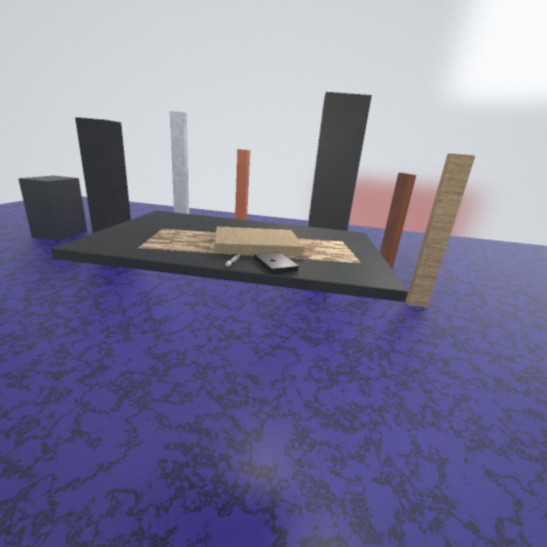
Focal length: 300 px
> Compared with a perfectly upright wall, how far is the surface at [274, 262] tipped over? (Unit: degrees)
89
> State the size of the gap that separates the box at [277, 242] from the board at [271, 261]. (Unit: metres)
0.010
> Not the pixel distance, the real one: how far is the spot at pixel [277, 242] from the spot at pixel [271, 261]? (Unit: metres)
0.111
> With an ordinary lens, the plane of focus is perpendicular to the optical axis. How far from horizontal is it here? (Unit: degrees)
68
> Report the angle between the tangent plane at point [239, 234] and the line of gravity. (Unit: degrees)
90
